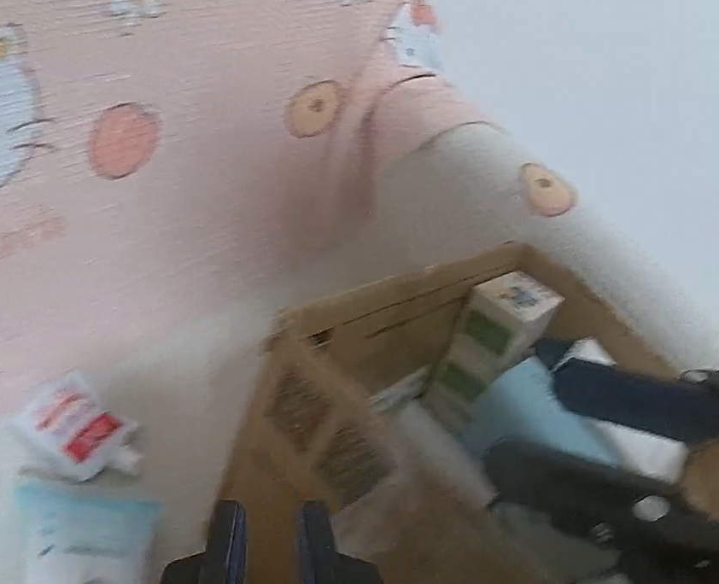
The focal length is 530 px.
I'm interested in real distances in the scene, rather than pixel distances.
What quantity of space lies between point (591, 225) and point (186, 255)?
359mm

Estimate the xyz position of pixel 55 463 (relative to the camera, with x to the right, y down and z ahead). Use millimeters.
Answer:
(-201, 109, 291)

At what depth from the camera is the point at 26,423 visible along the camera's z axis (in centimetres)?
30.0

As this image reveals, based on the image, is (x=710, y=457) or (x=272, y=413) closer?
(x=272, y=413)

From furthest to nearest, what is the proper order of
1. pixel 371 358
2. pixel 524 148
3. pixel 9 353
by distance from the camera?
pixel 524 148
pixel 9 353
pixel 371 358

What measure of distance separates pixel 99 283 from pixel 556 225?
387 mm

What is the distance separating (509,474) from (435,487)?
0.048 m

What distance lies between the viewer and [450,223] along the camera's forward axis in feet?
1.571

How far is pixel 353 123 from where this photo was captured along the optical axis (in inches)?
20.28

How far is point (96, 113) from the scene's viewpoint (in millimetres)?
366

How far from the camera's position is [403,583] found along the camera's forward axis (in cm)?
18.4

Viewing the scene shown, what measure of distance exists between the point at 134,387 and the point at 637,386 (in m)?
0.350

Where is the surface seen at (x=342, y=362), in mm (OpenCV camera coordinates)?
(-9, 37, 273)

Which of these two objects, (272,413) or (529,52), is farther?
(529,52)

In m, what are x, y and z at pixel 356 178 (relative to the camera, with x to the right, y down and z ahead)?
(-0.001, -0.118, 0.533)

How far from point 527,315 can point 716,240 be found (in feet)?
0.832

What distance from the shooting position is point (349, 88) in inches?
20.44

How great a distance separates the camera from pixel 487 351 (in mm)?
367

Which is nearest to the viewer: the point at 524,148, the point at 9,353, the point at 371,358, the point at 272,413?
the point at 272,413

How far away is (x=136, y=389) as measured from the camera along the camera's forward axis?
371 millimetres

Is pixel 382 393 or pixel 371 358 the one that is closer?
pixel 371 358

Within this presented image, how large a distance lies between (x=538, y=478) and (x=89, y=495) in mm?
274

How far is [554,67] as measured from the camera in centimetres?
51.1
